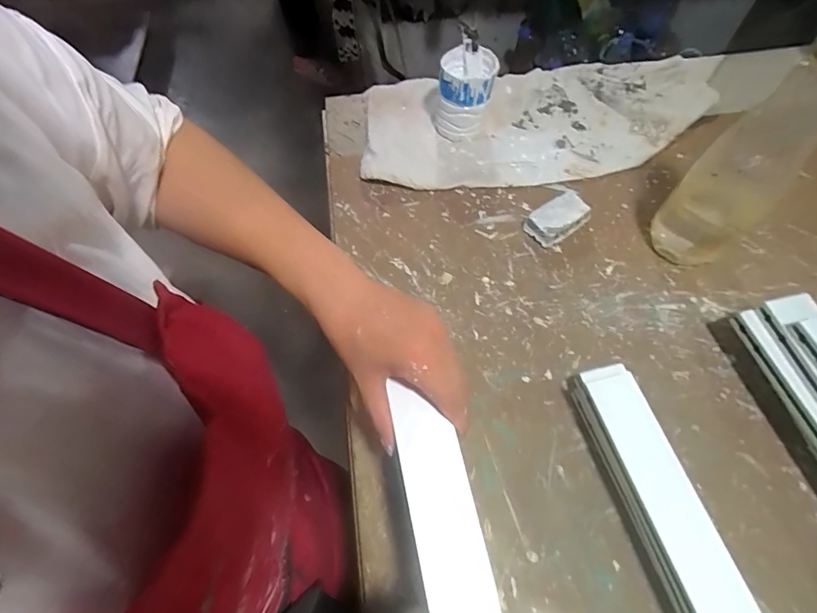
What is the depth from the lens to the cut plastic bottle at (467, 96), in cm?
53.1
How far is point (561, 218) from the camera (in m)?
0.46
